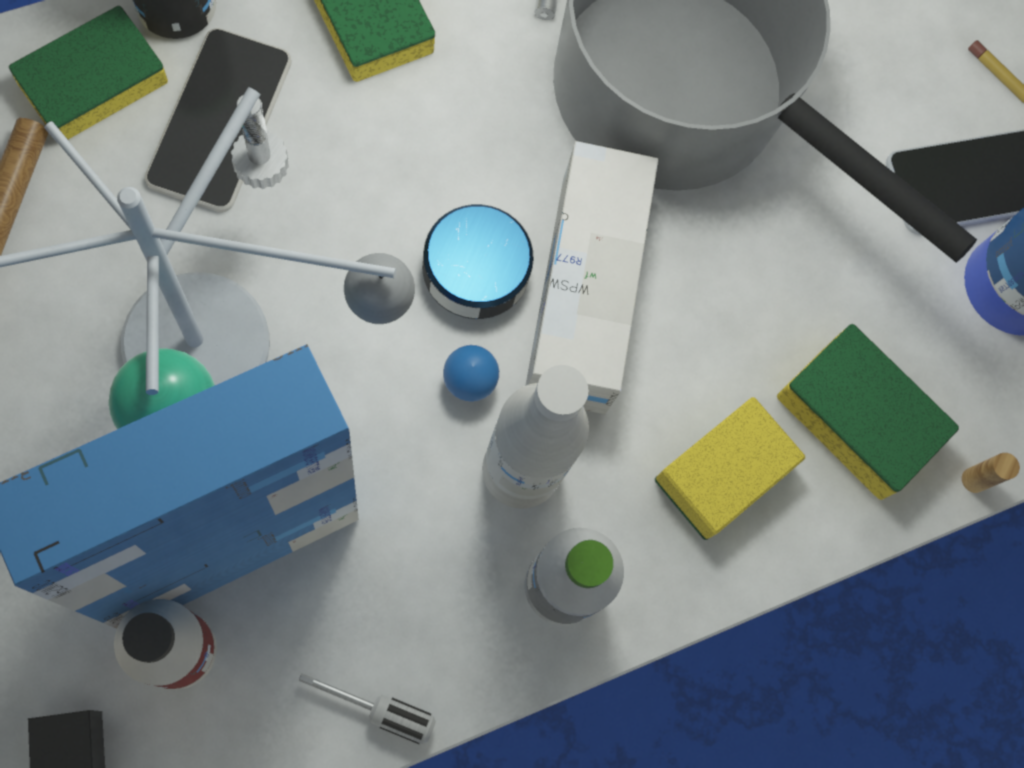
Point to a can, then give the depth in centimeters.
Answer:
[477,261], 97.4 centimeters

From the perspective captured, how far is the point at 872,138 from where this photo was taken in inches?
42.35

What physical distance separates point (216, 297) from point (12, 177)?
0.178 metres

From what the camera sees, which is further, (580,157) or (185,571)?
(580,157)

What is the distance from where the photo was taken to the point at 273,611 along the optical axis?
36.39 inches

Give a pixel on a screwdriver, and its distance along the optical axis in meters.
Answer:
(386, 712), 0.893 meters

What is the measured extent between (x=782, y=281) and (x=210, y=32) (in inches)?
19.82

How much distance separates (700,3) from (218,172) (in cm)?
43.0

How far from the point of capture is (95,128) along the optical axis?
1.010 meters

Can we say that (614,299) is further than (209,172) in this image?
Yes

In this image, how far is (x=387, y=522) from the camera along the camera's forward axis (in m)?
0.950

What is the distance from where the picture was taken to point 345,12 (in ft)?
3.360

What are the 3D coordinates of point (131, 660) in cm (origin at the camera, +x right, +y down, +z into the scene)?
(-24.0, 17.4, 80.8)

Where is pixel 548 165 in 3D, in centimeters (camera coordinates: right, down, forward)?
(3.0, -17.7, 104.0)

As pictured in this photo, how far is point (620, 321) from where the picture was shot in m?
0.936

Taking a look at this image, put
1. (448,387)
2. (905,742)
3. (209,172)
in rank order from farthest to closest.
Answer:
(905,742)
(448,387)
(209,172)

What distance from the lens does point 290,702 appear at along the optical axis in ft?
2.981

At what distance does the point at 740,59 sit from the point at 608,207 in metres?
0.221

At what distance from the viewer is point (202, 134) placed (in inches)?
39.71
